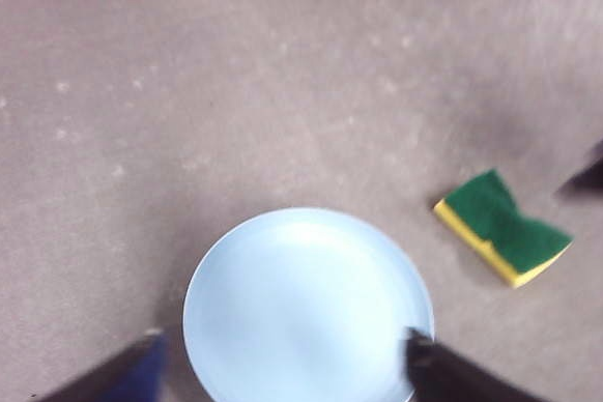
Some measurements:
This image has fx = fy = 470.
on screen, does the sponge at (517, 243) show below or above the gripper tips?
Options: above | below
above
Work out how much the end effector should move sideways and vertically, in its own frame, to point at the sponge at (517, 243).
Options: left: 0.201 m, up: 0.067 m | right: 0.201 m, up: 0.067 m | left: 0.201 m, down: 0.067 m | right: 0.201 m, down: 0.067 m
right: 0.201 m, down: 0.067 m
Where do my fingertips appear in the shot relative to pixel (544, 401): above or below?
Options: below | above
above
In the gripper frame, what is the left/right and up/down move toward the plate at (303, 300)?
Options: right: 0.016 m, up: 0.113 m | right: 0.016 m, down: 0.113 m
right: 0.016 m, down: 0.113 m
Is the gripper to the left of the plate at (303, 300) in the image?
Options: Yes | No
Yes
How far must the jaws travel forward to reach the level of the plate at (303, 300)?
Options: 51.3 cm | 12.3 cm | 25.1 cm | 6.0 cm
25.1 cm
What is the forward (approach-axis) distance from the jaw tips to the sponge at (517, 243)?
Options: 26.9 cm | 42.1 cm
26.9 cm
